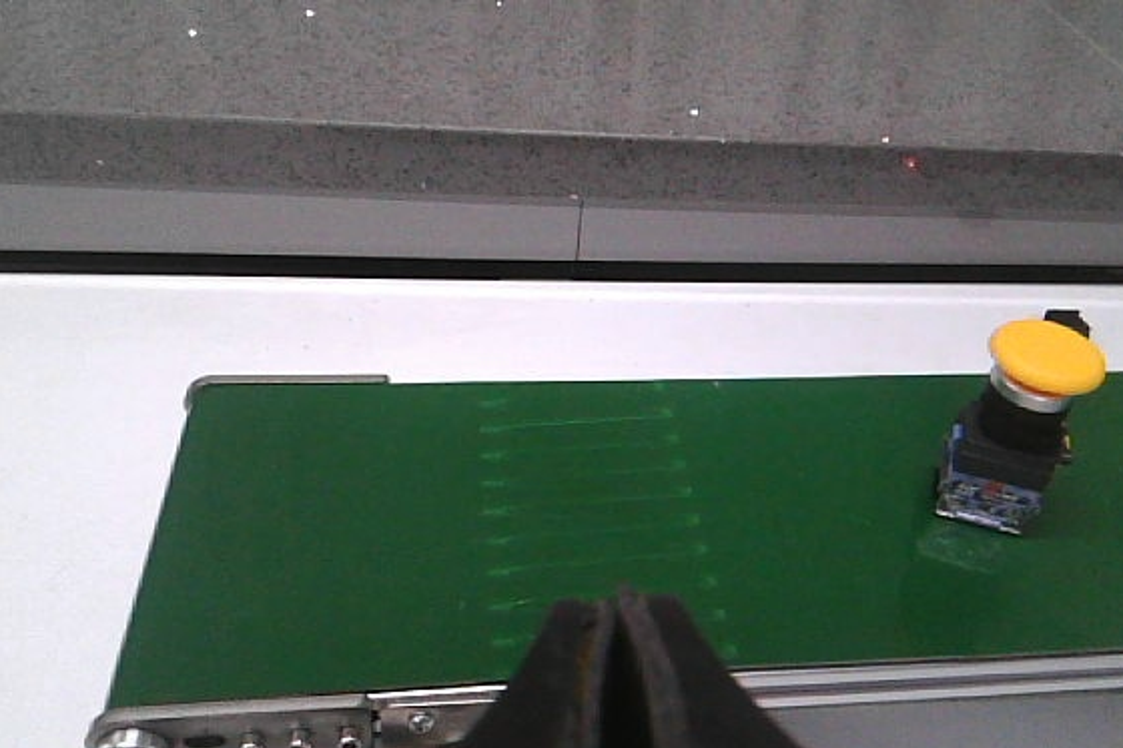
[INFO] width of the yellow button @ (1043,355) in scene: 37mm.
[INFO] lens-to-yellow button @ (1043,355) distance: 338mm.
